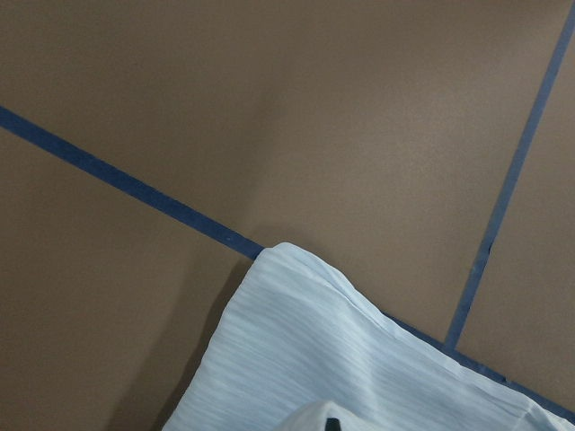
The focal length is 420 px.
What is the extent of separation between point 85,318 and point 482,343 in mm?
252

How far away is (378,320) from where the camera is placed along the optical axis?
0.267 m

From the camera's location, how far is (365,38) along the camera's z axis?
0.287m

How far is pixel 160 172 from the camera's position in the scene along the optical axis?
24.3 cm

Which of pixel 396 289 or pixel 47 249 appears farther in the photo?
pixel 396 289

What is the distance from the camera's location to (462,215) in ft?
0.962

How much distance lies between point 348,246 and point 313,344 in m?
0.065

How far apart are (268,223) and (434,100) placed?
0.493 feet

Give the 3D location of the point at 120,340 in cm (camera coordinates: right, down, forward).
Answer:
(-9.1, 6.7, 22.9)

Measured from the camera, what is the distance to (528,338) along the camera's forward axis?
0.297 m

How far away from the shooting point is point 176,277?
239 millimetres

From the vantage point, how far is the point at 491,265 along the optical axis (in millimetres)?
295

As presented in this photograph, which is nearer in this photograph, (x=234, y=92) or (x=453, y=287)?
(x=234, y=92)

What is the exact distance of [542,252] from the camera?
308mm

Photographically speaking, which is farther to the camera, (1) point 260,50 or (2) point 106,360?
(1) point 260,50

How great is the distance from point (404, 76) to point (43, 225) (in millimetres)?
246

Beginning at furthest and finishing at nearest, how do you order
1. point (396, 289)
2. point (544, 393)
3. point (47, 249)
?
point (544, 393) > point (396, 289) > point (47, 249)

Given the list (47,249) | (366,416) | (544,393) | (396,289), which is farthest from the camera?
(544,393)

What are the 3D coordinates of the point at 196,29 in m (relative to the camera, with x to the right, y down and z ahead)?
(-0.056, -0.116, 0.257)

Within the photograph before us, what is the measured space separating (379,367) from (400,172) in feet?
0.420

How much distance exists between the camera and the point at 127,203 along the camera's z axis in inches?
9.30

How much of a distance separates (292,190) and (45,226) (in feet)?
0.461

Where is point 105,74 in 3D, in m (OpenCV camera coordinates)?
(-0.105, -0.082, 0.240)
